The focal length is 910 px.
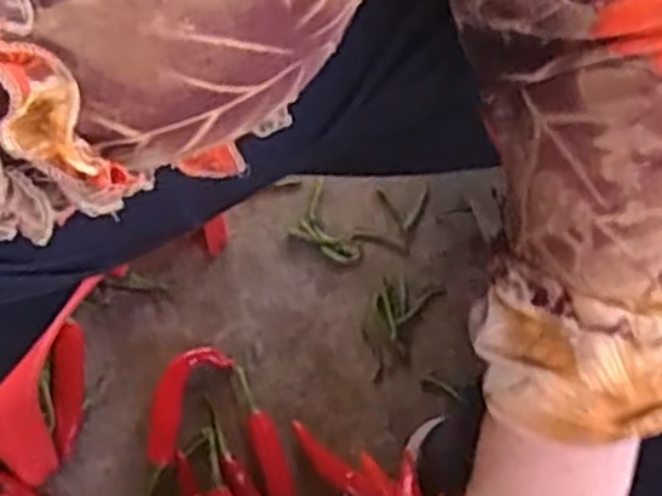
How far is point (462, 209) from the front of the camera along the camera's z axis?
0.68m

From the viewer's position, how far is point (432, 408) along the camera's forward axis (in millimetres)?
610

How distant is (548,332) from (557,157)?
62 mm

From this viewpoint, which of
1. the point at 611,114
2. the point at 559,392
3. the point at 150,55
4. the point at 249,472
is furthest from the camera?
the point at 249,472

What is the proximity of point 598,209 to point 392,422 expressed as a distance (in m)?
0.33

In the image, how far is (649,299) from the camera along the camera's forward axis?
1.018ft

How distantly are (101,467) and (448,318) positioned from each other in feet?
0.84

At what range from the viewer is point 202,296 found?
630 millimetres

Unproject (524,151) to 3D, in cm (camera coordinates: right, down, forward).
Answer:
(6.8, -3.4, 32.4)

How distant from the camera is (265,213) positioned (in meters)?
0.67

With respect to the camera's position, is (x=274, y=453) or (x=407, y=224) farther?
(x=407, y=224)

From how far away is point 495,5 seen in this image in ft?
0.98

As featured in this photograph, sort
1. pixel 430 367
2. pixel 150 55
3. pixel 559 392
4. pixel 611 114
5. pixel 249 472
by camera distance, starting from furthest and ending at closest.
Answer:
pixel 430 367 → pixel 249 472 → pixel 559 392 → pixel 611 114 → pixel 150 55

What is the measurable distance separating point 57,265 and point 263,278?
32.8 centimetres

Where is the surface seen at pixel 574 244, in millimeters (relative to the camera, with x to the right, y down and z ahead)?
(82, -1, 311)

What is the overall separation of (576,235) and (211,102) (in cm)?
14.2

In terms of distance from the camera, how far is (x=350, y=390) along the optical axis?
0.61 meters

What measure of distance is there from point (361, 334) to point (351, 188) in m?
0.12

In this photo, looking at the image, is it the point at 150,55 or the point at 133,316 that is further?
the point at 133,316

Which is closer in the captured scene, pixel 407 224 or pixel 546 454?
pixel 546 454

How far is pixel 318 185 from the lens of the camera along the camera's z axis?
68.1 cm

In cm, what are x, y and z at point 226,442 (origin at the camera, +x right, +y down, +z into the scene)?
(-6.7, 12.5, 58.2)

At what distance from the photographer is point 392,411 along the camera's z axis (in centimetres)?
60.6
